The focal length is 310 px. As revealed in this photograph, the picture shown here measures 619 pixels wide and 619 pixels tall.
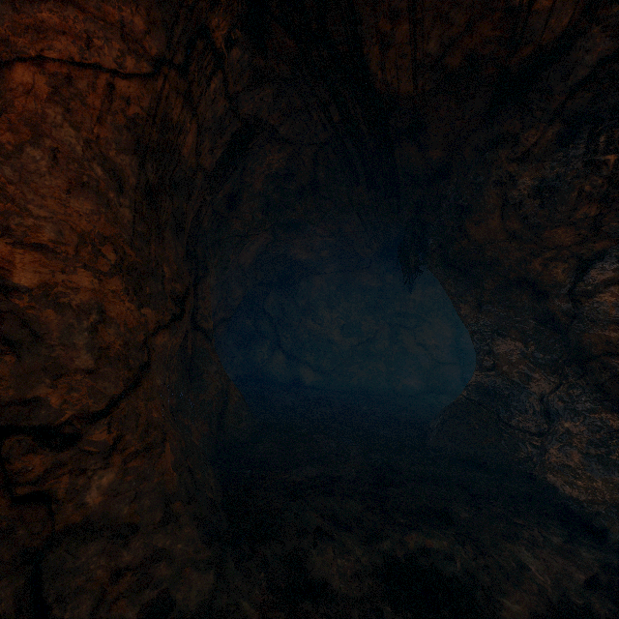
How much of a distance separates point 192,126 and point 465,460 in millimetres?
5818

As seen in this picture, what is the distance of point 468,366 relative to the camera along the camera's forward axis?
11.7 m

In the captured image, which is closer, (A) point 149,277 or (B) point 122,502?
(B) point 122,502

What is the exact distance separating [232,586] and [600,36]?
17.5ft

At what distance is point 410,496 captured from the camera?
3330 mm

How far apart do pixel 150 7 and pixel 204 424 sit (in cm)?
454

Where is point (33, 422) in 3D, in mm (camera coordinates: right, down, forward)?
(-1586, 647, 1777)

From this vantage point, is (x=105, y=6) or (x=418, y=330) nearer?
(x=105, y=6)

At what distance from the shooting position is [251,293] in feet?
33.6

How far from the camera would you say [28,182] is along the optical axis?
1923 millimetres

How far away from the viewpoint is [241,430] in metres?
5.14

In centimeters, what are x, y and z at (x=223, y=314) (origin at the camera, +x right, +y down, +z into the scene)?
(-229, 14, 828)

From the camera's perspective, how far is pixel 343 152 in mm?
5445

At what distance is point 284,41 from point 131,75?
1524 millimetres

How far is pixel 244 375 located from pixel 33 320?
906 cm

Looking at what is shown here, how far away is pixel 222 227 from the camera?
5.74m

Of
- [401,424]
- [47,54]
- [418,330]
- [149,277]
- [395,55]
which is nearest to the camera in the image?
[47,54]

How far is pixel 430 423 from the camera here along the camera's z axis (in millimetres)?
6309

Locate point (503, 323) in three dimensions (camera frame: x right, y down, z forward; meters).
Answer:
(3.44, 0.25, 5.49)

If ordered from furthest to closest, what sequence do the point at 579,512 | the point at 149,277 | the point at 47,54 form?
the point at 579,512 > the point at 149,277 > the point at 47,54

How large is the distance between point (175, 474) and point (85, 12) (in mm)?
3211

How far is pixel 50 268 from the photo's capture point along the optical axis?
1.95 metres

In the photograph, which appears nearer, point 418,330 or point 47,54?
point 47,54
